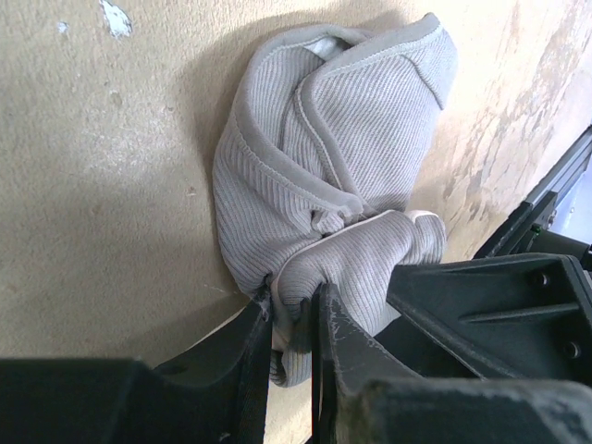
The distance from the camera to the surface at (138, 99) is 0.097 meters.
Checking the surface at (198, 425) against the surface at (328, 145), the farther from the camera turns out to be the surface at (328, 145).
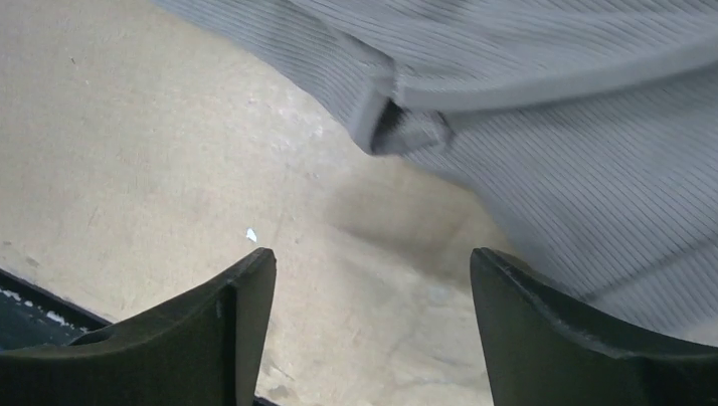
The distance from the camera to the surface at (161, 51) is 0.171 meters.
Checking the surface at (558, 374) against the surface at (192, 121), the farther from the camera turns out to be the surface at (192, 121).
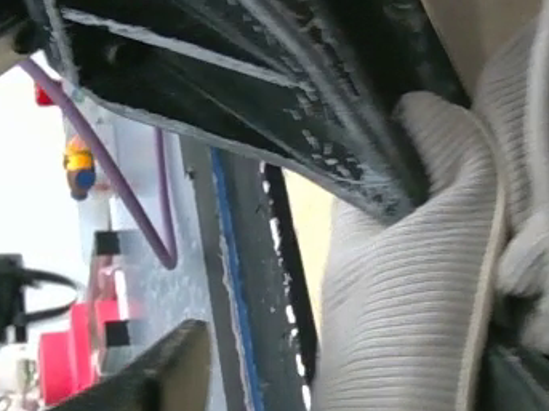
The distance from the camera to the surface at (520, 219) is 0.122 meters.
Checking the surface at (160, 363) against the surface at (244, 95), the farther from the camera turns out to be the surface at (244, 95).
